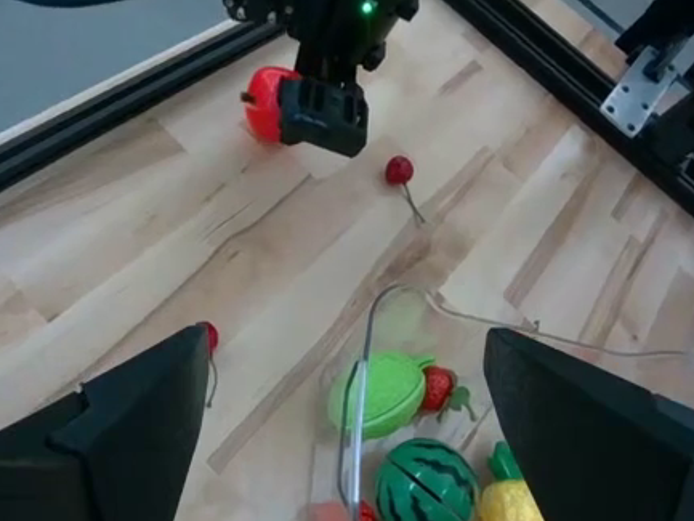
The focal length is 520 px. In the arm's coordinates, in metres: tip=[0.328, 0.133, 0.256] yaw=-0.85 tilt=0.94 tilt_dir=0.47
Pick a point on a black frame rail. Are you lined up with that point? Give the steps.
Black frame rail: pixel (74, 133)
Where the gripper would land if lowered vertically: (193, 495)
Gap right in the picture: about -0.114 m
Gap up in the picture: about 0.236 m
Picture right, in the arm's axes = (cos(yaw), sin(yaw)) = (cos(-0.85), sin(-0.85)) = (0.660, -0.751)
Picture up, in the arm's axes = (-sin(yaw), cos(yaw)) = (0.751, 0.660)
Move = gap right * picture right + gap up * picture up = -0.114 * (0.660, -0.751) + 0.236 * (0.751, 0.660) = (0.102, 0.241) m
Goal = tip + move = (0.328, 0.133) + (0.102, 0.241) = (0.430, 0.374) m
Length of the move = sqrt(0.102^2 + 0.241^2) = 0.262 m
Lined up (within 0.02 m)? 0.262 >= 0.02, so no
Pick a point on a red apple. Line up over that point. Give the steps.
Red apple: pixel (263, 108)
Where the gripper would land if lowered vertically: (193, 495)
Gap right in the picture: about 0.020 m
Gap up in the picture: about 0.280 m
Picture right, in the arm's axes = (cos(yaw), sin(yaw)) = (cos(-0.85), sin(-0.85)) = (0.660, -0.751)
Picture up, in the arm's axes = (-sin(yaw), cos(yaw)) = (0.751, 0.660)
Move = gap right * picture right + gap up * picture up = 0.020 * (0.660, -0.751) + 0.280 * (0.751, 0.660) = (0.223, 0.170) m
Goal = tip + move = (0.328, 0.133) + (0.223, 0.170) = (0.551, 0.303) m
Length of the move = sqrt(0.223^2 + 0.170^2) = 0.280 m
Already lined up (within 0.02 m)? 0.280 >= 0.02, so no
